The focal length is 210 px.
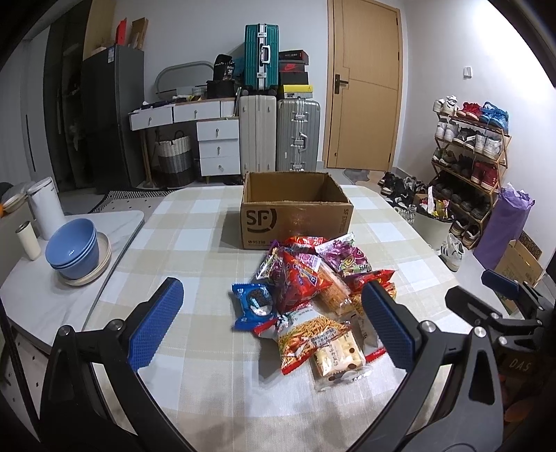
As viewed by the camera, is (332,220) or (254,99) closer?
(332,220)

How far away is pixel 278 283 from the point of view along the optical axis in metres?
0.300

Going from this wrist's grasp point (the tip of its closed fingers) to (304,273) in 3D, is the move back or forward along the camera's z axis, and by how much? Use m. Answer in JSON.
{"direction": "forward", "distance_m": 0.153}

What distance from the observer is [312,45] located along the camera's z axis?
176.8cm

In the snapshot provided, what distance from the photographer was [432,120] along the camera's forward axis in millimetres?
1728

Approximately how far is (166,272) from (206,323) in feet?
0.465

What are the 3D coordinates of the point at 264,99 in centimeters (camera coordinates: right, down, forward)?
(-6.2, -98.4, 157.3)

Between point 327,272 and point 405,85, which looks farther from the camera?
point 405,85

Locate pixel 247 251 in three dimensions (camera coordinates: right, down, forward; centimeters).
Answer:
(-5.0, 6.3, 42.1)

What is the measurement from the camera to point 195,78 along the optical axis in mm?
1761

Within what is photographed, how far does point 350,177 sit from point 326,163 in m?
0.378

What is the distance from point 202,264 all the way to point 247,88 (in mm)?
1706

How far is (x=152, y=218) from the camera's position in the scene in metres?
0.514

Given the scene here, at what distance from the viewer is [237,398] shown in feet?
0.583

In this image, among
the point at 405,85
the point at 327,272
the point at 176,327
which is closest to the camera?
the point at 176,327

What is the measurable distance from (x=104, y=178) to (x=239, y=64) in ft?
5.990

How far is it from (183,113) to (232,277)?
172.0 cm

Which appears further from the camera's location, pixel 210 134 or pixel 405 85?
pixel 405 85

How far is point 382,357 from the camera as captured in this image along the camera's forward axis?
215 mm

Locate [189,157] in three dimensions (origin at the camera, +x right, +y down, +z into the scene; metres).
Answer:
(-0.792, -0.593, 1.892)

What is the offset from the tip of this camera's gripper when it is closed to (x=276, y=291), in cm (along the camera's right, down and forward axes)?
(0.5, 6.9, 16.9)

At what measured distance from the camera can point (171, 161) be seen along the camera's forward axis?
1.774m

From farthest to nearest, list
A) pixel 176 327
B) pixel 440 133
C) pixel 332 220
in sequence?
pixel 440 133 → pixel 332 220 → pixel 176 327

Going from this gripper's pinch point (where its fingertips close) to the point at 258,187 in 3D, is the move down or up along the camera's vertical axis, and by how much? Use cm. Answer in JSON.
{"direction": "up", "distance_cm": 11.5}

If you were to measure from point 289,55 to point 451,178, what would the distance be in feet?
6.195

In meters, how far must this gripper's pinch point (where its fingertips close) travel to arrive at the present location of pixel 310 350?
0.144

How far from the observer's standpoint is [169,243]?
0.426 m
